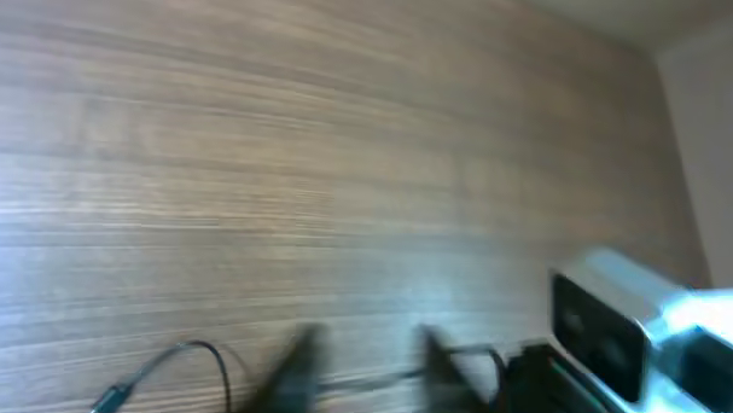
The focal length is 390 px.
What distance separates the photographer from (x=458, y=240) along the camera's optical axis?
0.446 m

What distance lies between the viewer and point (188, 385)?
29.6 cm

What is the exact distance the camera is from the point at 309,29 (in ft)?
1.370

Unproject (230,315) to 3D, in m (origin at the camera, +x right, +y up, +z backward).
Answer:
(-0.111, -0.089, -0.320)

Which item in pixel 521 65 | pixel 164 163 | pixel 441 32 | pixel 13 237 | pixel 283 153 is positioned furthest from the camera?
pixel 521 65

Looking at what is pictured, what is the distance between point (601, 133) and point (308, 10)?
0.507 metres

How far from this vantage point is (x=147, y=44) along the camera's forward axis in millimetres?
338

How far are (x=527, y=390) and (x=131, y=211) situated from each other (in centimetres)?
29.7

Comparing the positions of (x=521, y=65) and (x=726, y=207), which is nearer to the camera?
(x=521, y=65)

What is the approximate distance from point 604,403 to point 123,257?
315 millimetres

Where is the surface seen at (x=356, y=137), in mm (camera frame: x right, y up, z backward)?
(-10, 73, -415)

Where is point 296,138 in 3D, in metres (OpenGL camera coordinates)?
(-0.068, 0.066, -0.383)

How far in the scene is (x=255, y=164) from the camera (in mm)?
358

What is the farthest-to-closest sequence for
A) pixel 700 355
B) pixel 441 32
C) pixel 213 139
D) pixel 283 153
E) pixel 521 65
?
pixel 521 65
pixel 441 32
pixel 283 153
pixel 213 139
pixel 700 355

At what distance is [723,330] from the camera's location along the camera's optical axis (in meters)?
0.110

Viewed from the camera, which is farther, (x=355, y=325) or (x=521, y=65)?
(x=521, y=65)

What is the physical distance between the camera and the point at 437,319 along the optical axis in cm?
41.0

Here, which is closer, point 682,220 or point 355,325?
point 355,325

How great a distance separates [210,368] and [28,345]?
0.383 ft

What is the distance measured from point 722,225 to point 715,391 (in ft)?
2.545

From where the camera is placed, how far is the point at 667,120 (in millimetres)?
754

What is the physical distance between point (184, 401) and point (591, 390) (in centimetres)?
27.4

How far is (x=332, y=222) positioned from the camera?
0.380m
